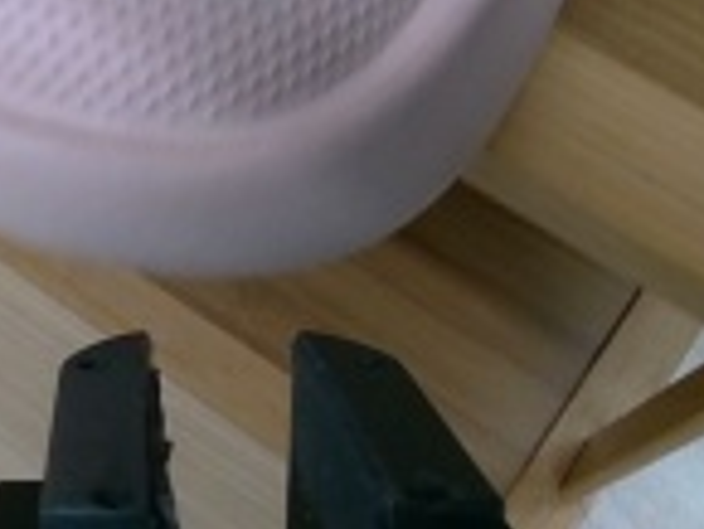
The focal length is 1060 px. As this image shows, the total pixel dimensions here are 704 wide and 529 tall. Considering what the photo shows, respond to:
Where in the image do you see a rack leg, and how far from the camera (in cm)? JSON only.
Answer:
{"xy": [662, 419], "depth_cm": 25.6}

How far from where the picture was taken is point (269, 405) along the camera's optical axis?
1.018 feet

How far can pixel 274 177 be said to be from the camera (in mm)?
106

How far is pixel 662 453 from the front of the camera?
255 millimetres

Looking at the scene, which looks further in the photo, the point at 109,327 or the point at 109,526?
the point at 109,327

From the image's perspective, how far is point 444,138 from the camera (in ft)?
0.423

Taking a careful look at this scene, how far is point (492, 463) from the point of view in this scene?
0.315 meters

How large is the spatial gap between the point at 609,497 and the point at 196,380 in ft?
0.404

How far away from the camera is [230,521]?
30.1 centimetres

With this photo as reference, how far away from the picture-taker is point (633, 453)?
265 mm

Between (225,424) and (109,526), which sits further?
(225,424)

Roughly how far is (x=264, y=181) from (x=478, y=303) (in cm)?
23.7

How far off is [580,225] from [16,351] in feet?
0.714

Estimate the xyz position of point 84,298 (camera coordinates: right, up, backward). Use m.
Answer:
(-0.082, -0.010, -0.317)

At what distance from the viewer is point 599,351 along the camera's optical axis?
0.333m

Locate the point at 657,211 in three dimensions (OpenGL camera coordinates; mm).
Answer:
(35, 6, -136)
